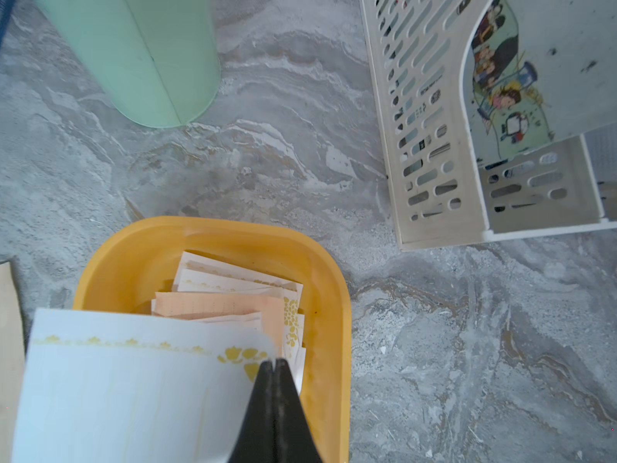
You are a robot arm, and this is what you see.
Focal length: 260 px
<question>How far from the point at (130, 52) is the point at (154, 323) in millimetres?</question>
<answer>152 mm.</answer>
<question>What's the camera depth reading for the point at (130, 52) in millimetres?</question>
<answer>143 mm.</answer>
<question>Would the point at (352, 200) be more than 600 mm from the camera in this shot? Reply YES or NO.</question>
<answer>NO.</answer>
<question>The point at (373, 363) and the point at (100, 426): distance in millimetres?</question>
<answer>202 mm.</answer>
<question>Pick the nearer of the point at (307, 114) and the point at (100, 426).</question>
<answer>The point at (100, 426).</answer>
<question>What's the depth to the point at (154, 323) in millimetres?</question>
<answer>94 mm.</answer>
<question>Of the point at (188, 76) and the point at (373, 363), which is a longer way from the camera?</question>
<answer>The point at (373, 363).</answer>
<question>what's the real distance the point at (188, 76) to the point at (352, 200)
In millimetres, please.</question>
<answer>166 mm.</answer>
